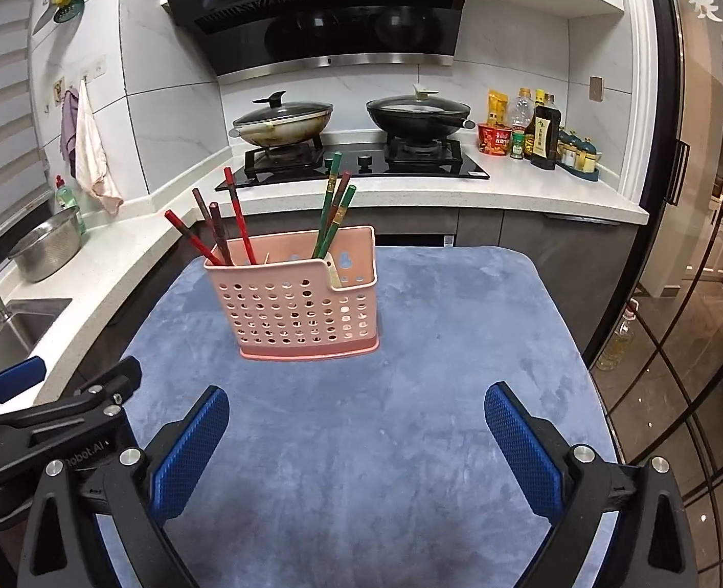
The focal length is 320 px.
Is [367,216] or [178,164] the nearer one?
[367,216]

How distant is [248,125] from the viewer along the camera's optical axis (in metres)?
0.781

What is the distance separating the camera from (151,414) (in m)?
0.322

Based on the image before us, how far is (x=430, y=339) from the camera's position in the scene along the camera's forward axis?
0.407 m

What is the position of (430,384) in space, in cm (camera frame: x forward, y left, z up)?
(35.3, -8.1, -10.5)

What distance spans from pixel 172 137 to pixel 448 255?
87.6 cm

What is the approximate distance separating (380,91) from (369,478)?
121.3 centimetres

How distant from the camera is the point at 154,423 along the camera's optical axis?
1.024 ft

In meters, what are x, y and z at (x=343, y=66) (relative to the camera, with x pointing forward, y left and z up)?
(0.967, 0.063, 0.853)

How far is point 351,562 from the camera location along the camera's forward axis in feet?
0.666

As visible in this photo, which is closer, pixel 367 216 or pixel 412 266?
pixel 412 266

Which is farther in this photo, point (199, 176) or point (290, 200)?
point (199, 176)

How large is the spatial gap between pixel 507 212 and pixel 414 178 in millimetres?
249

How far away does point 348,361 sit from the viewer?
1.270 ft

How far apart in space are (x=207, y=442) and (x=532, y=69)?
4.749ft

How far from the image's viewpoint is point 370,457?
28.8cm

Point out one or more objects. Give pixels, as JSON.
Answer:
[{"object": "stove", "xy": [356, 161]}]

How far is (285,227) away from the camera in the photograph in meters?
0.762
